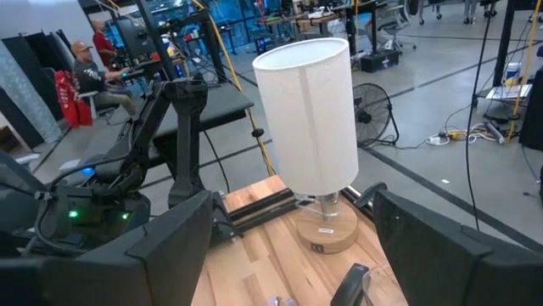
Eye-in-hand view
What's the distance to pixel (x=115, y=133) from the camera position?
138.5 centimetres

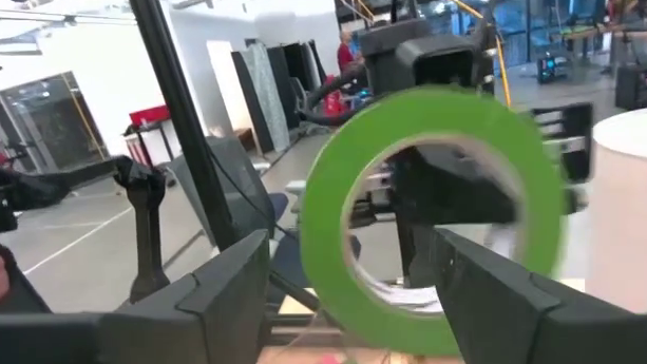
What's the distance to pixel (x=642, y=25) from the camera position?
399.7 centimetres

